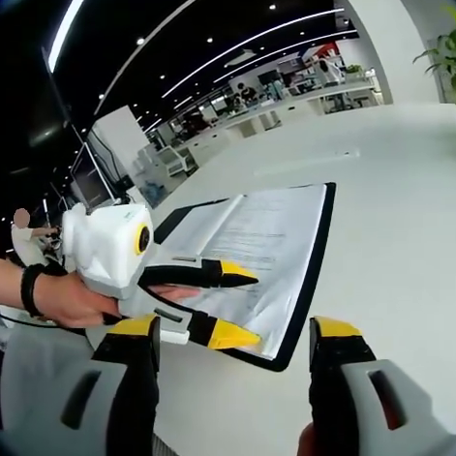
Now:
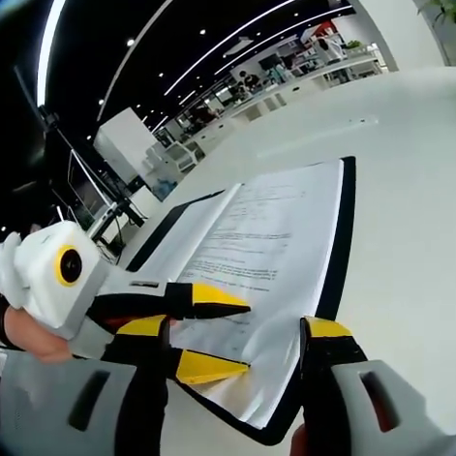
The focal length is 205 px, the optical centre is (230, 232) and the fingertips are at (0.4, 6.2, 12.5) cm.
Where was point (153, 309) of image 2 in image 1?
[189, 278]
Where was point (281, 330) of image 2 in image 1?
[280, 293]
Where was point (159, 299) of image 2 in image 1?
[197, 270]
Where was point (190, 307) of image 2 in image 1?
[218, 277]
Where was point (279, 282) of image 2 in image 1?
[278, 264]
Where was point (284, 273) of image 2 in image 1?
[280, 259]
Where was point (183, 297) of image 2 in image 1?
[214, 269]
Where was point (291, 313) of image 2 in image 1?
[286, 284]
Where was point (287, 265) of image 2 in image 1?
[282, 255]
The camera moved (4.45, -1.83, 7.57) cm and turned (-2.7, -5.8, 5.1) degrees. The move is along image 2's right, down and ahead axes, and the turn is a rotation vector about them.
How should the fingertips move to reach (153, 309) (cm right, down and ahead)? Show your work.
Same point in image 1: (189, 278)
Lens distortion: too large to triangulate
Estimated depth ≈ 14.9 cm
Right of the camera ≈ -6.2 cm
Down from the camera ≈ 6.2 cm
Offset = (right, down, depth) - fingertips = (-6.2, 6.2, 14.9) - (0.4, 6.2, 12.5) = (-6.6, 0.0, 2.4) cm
Between the fingers? no
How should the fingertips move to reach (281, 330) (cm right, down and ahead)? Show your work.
Same point in image 1: (280, 293)
Lens distortion: too large to triangulate
Estimated depth ≈ 12.5 cm
Right of the camera ≈ 3.5 cm
Down from the camera ≈ 6.7 cm
Offset = (right, down, depth) - fingertips = (3.5, 6.7, 12.5) - (0.4, 6.2, 12.5) = (3.1, 0.5, 0.0) cm
Between the fingers? maybe
